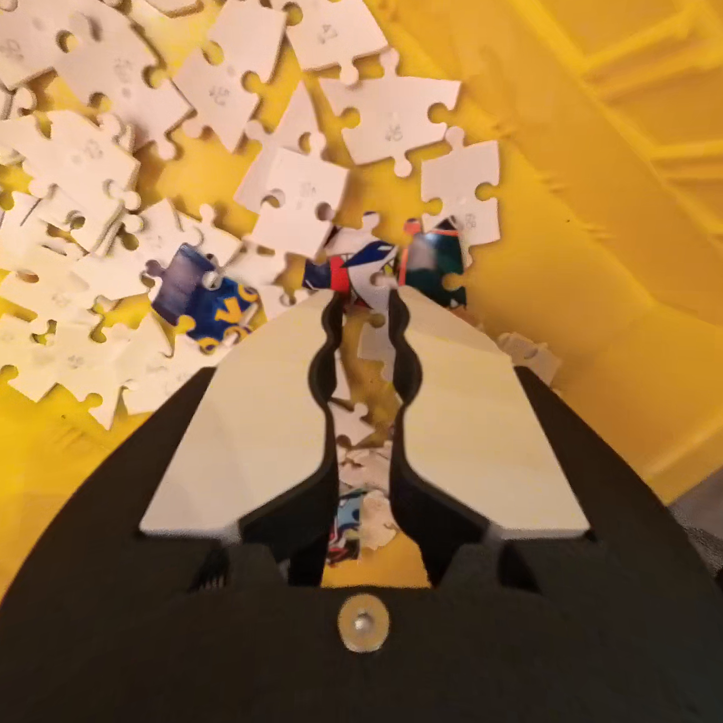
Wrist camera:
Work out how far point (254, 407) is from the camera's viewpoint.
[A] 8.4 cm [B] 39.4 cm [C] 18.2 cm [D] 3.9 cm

[A] 8.4 cm

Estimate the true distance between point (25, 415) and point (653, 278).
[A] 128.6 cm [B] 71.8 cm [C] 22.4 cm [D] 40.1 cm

[C] 22.4 cm

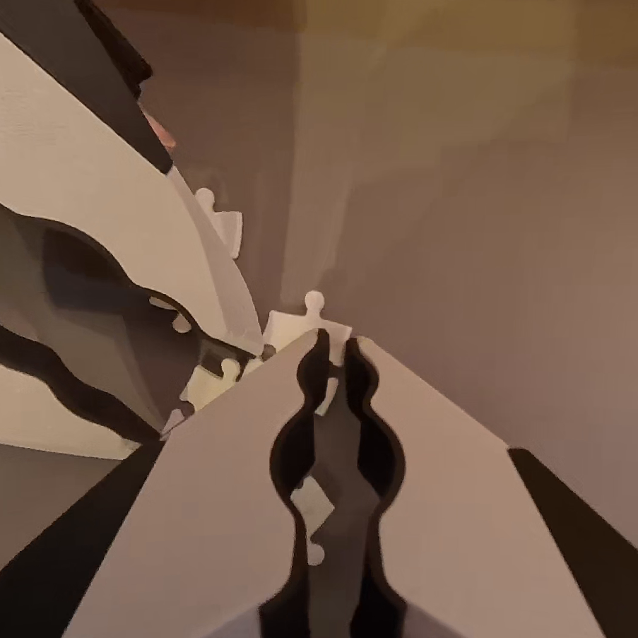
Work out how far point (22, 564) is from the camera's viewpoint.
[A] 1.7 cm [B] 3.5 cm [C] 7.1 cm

[C] 7.1 cm

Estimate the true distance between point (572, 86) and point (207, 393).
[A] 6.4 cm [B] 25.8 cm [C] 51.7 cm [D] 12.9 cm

[D] 12.9 cm

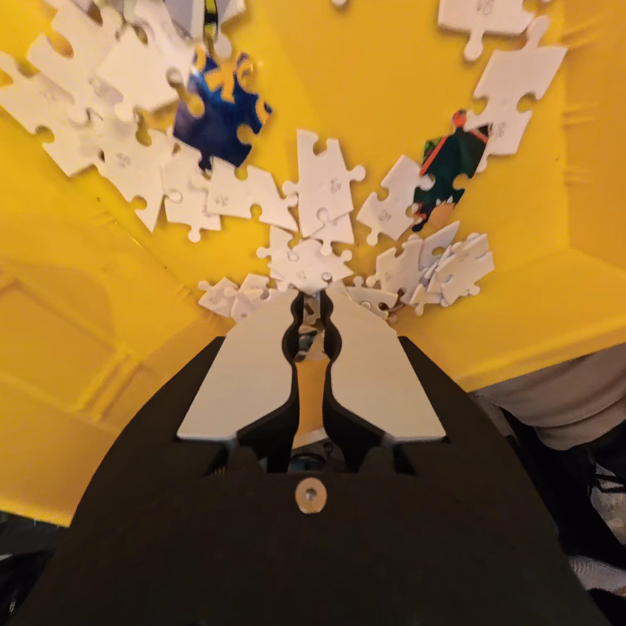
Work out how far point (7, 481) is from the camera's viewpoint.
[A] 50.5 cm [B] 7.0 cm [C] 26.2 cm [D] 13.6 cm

[B] 7.0 cm

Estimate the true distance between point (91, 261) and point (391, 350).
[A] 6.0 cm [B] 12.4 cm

[B] 12.4 cm

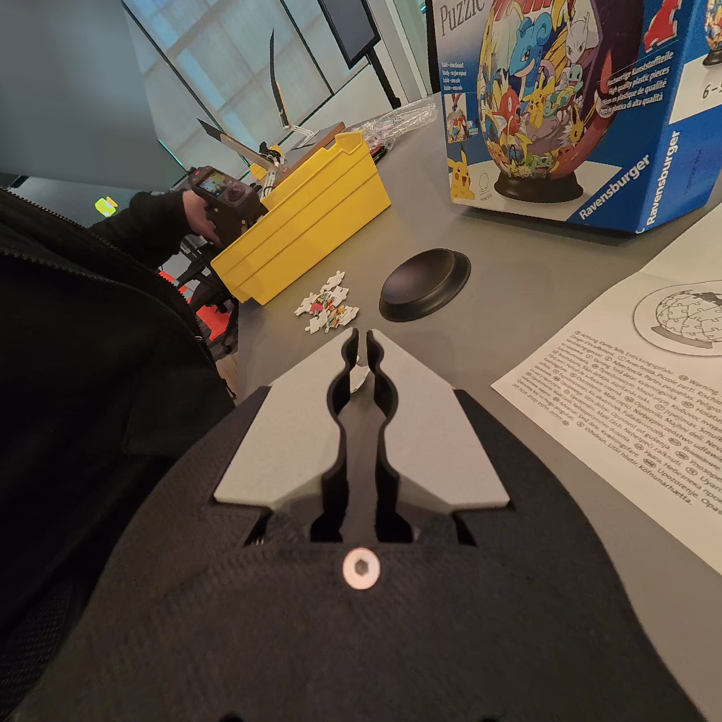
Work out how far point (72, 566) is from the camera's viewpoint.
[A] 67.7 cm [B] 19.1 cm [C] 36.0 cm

[B] 19.1 cm

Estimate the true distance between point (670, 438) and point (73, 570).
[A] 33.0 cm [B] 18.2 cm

[A] 33.0 cm

